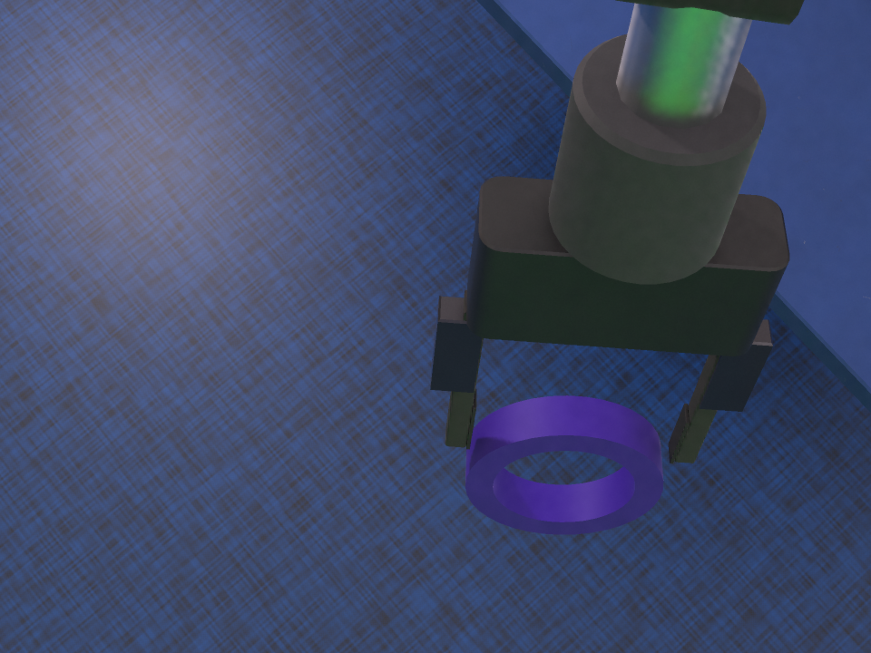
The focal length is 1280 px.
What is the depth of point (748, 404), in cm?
152.6
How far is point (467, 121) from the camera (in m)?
1.62
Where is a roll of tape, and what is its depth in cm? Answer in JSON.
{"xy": [564, 433], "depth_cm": 64.3}
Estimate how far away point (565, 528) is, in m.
0.72
